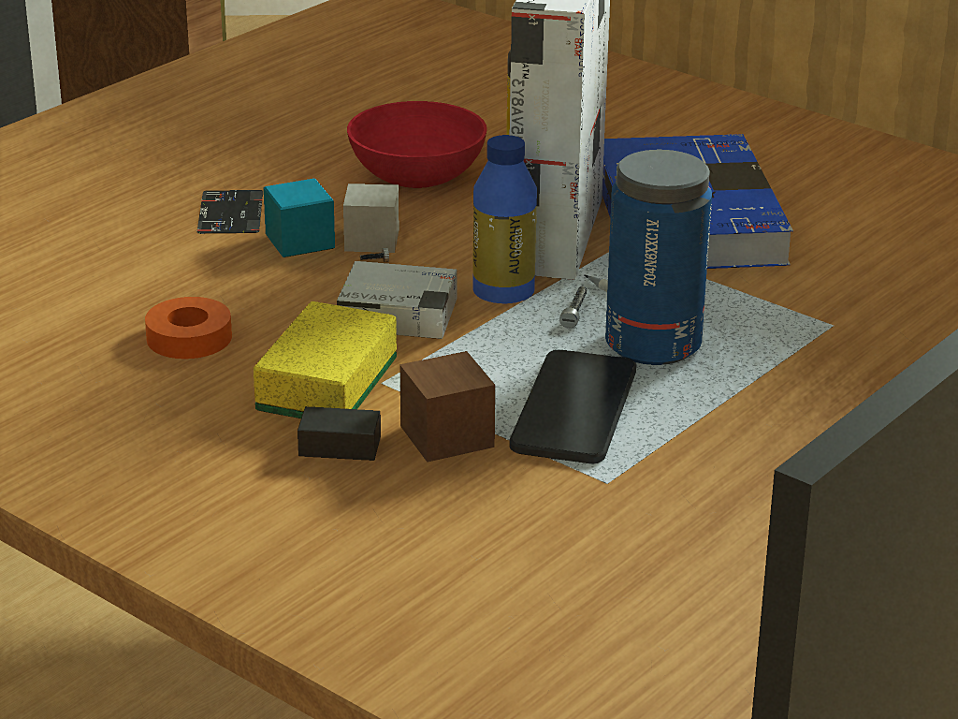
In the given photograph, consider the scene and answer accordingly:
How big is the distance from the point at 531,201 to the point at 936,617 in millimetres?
639

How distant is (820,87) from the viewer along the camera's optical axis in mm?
2051

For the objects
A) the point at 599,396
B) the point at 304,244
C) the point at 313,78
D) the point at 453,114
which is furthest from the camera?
the point at 313,78

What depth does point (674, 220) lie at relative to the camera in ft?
5.126

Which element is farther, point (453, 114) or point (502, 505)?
point (453, 114)

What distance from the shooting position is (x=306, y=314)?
63.79 inches

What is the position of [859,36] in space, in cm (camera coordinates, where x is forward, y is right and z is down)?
(200.0, 36.2, -30.7)

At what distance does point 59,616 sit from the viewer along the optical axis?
111.79 inches

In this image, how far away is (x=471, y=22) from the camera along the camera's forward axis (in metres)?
2.270

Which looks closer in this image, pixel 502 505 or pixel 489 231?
pixel 502 505

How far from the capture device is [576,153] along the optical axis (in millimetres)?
1695

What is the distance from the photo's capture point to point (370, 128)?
1.945 m

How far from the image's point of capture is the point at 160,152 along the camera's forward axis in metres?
1.971

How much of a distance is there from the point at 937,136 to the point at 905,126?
0.115 feet

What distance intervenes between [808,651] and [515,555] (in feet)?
1.361

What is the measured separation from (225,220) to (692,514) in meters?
0.585

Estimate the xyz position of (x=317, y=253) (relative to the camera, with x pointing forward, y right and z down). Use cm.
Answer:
(179.3, -13.8, -9.1)
